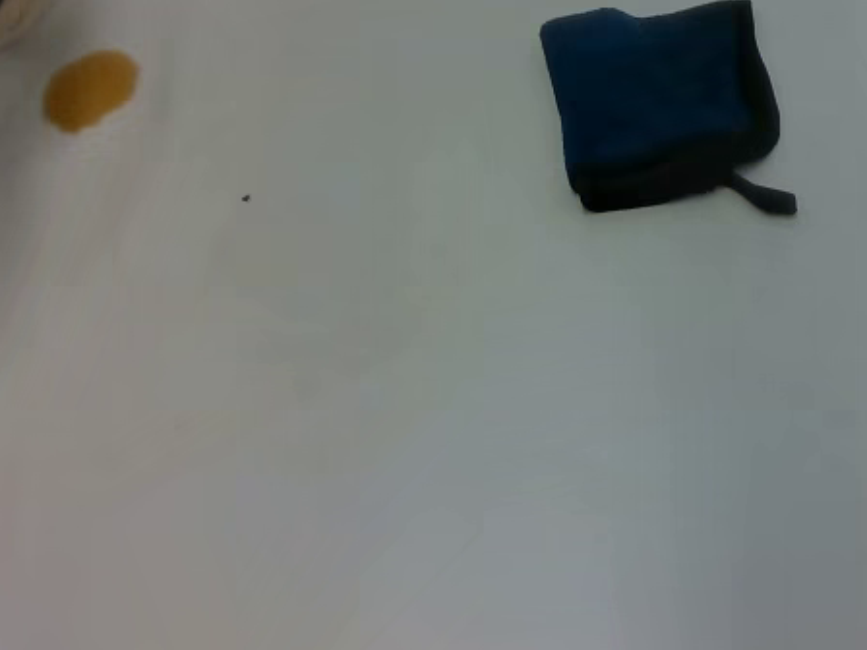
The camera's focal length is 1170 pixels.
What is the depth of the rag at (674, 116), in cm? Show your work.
Actual size: about 10.6 cm
Edges: (563, 138), (774, 97)
Size in the image = sqrt((774 - 563)^2 + (138 - 97)^2) = 215 px
Depth = focal length * actual size / size in the image = 1170 * 10.6 / 215 = 57.7 cm
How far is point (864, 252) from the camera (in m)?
0.545
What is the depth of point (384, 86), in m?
0.615
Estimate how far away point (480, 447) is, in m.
0.507
